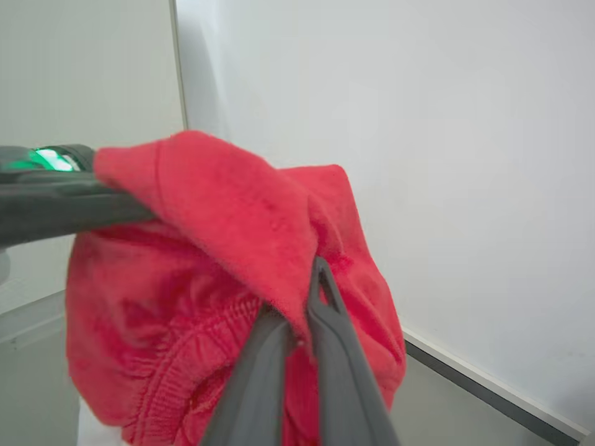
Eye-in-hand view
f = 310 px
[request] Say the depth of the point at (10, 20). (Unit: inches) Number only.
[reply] 17.9
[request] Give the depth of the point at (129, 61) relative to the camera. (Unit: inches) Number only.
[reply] 23.6
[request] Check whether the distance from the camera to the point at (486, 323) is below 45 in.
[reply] yes
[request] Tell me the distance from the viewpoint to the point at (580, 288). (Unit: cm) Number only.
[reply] 42.5
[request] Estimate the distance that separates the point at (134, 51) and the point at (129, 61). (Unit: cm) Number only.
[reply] 2.2
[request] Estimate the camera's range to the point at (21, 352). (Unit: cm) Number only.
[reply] 57.9
